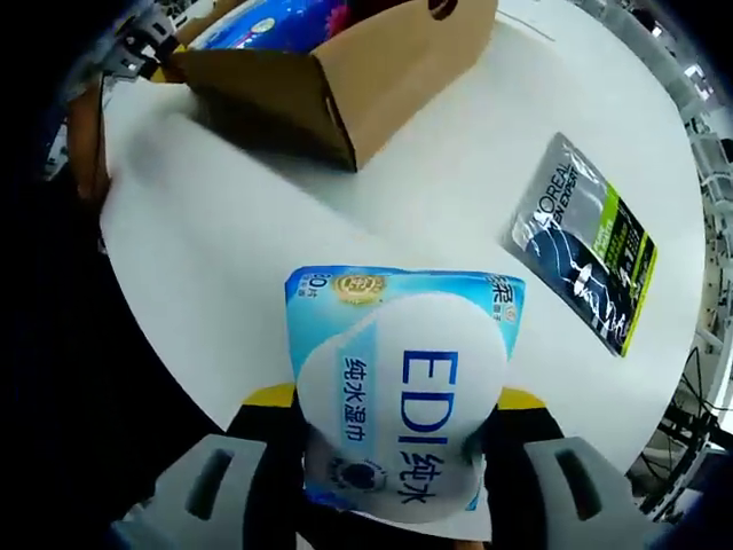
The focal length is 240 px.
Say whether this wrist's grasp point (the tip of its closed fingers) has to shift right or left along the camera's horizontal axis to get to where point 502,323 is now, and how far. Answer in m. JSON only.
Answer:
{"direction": "right", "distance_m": 0.026}

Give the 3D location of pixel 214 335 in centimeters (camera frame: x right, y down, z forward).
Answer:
(-12.5, 4.1, 14.5)

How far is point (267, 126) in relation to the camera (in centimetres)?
14.3

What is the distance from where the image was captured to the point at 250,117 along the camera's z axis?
0.144 meters

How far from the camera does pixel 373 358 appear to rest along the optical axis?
2.71 inches

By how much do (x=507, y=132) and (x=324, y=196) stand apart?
0.452 ft

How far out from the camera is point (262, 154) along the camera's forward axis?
143 millimetres

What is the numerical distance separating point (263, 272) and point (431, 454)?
13.7 cm

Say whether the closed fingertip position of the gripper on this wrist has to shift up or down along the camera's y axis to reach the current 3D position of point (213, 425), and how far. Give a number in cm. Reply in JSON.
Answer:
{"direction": "down", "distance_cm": 7.5}

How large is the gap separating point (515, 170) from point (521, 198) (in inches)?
0.83

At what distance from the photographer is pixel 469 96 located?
0.441 feet

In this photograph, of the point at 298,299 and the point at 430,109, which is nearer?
the point at 298,299

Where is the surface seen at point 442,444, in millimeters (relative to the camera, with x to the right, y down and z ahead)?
(20, 55, 66)

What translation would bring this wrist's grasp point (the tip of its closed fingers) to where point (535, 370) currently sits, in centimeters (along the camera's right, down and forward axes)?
(9.3, 0.7, 0.5)

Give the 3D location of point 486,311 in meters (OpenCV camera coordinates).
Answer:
(0.032, 0.010, 0.069)

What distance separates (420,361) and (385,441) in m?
0.032

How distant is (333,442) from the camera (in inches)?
2.73

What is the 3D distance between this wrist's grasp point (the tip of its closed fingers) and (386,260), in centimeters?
6.8

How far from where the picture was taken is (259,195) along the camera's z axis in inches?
5.62

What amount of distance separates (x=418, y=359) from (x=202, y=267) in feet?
0.557

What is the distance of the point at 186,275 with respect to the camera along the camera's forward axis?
0.147m

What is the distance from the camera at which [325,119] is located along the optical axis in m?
0.091

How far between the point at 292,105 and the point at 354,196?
67 millimetres

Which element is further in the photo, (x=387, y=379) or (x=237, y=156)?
(x=237, y=156)
